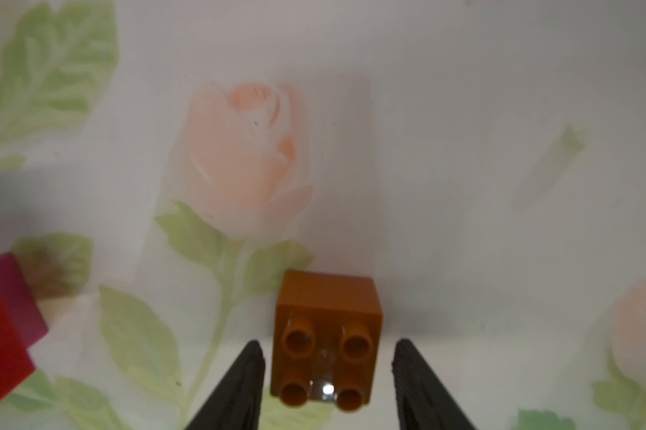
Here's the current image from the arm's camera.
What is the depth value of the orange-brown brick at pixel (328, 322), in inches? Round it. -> About 3 inches.
